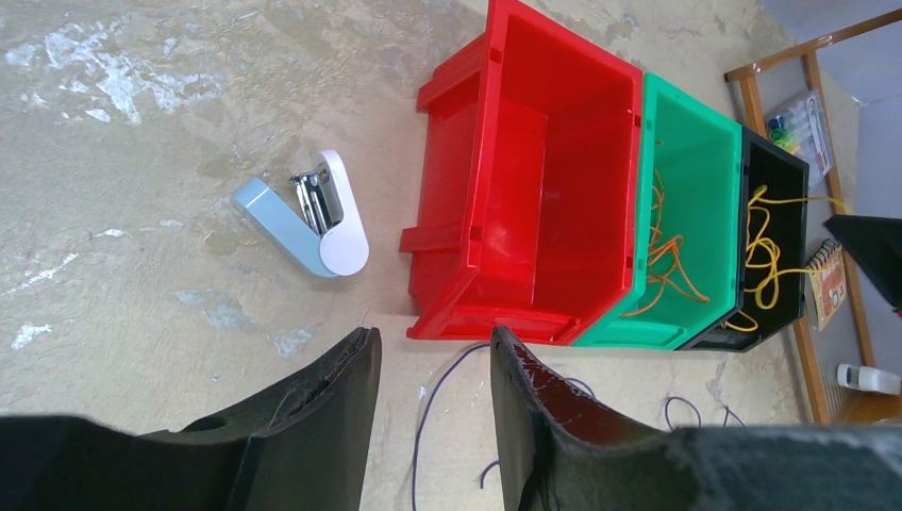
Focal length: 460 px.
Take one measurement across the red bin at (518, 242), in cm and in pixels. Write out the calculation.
Actual size ≈ 13.0 cm
Opposite edges: (425, 167), (636, 179)
Size in the image = √((636 − 425)² + (179 − 167)²) = 211 px
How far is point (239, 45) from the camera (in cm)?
23.4
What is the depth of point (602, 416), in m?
0.075
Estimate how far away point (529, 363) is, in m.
0.107
